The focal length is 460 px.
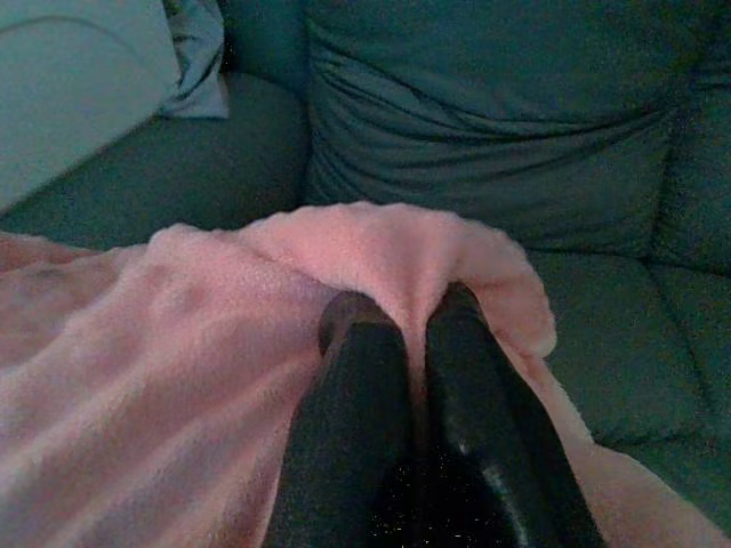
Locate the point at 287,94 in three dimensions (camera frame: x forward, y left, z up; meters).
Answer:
(0.676, 0.116, 0.257)

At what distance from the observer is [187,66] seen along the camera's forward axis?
0.571 metres

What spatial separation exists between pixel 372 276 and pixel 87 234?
1.335 feet

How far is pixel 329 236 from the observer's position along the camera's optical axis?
0.339 ft

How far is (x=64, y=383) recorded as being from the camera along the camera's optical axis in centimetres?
9.5

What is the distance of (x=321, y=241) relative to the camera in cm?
10.4

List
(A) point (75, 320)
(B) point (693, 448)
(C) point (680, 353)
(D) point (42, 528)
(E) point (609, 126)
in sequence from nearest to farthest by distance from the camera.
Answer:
(D) point (42, 528) < (A) point (75, 320) < (B) point (693, 448) < (C) point (680, 353) < (E) point (609, 126)

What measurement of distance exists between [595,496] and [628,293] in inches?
21.14

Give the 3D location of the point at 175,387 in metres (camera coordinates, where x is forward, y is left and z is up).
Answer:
(0.090, 0.037, -0.023)

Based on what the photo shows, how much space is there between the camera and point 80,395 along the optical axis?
93mm

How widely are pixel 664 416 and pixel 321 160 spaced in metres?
0.502

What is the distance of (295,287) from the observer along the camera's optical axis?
10.6cm

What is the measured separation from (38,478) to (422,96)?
561 mm

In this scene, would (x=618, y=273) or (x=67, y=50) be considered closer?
(x=67, y=50)

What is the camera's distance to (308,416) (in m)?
0.063

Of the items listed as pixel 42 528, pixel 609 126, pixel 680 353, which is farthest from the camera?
pixel 609 126

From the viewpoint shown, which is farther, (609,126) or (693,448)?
(609,126)

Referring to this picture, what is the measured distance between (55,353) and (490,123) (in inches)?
21.34

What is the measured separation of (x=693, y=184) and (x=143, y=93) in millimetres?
667

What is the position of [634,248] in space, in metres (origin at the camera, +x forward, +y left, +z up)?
(0.595, -0.348, 0.027)

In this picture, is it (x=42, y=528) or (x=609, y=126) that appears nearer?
(x=42, y=528)

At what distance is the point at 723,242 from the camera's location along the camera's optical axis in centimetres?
56.2

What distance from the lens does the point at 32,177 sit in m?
0.419
